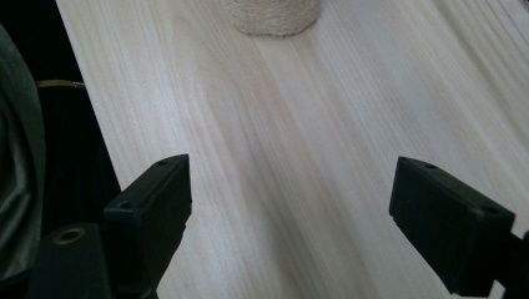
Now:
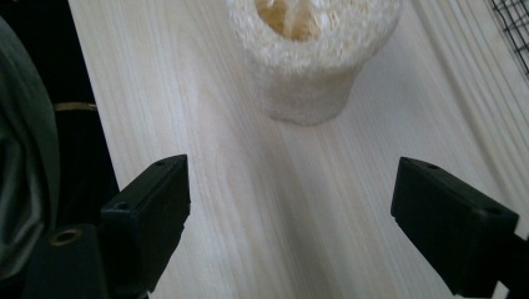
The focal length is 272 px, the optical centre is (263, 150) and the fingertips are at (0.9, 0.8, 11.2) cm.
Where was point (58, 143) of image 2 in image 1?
[41, 117]
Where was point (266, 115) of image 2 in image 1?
[241, 31]
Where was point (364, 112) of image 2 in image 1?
[342, 20]
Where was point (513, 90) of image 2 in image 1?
out of view
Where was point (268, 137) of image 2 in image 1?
[248, 58]
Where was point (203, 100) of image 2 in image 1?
[178, 27]
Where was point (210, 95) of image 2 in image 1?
[184, 21]
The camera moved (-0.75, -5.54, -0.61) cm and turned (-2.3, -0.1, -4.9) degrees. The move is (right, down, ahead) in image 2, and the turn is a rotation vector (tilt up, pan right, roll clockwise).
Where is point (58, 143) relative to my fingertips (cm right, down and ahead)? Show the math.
Match in image 1: (41, 117)
Lens distortion: small
With the camera's turn undone = (41, 117) rotated by (2.3, 0.1, 4.9) degrees = (44, 87)
Disparity in y = 87 - 143 = -56 px
Pixels from centre = 87 - 150 = -63 px
Depth = (focal length × move down - pixels from centre × move ahead) / disparity = (272 × (-5.54) - (-63) × (-0.61)) / (-56) = (-1506.88 - 38.43) / (-56) = -1545.31 / (-56) = 27.6 cm
Right of the camera ≈ -21.1 cm
Down from the camera ≈ -0.7 cm
From the fingertips = (right, down, depth) - fingertips = (-21.1, -0.7, 27.6) - (0.9, 0.8, 11.2) = (-22.0, -1.5, 16.4) cm
Would closing now pinch that exact spot? no
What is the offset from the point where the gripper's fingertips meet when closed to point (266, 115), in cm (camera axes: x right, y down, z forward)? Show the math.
Match in image 1: (241, 31)
Lens distortion: small
With the camera's turn undone = (241, 31) rotated by (2.3, 0.1, 4.9) degrees = (252, 16)
Disparity in y = 16 - 115 = -99 px
Pixels from centre = 16 - 150 = -134 px
Depth = (focal length × move down - pixels from centre × move ahead) / disparity = (272 × (-5.54) - (-134) × (-0.61)) / (-99) = (-1506.88 - 81.74) / (-99) = -1588.62 / (-99) = 16.0 cm
Right of the camera = (x - centre x) × depth / focal length = (266 - 263) × 16.0 / 272 = 0.2 cm
Down from the camera = (y - centre y) × depth / focal length = (115 - 150) × 16.0 / 272 = -2.1 cm
From the fingertips = (right, down, depth) - fingertips = (0.2, -2.1, 16.0) - (0.9, 0.8, 11.2) = (-0.7, -2.9, 4.8) cm
Would closing now pinch that exact spot? no
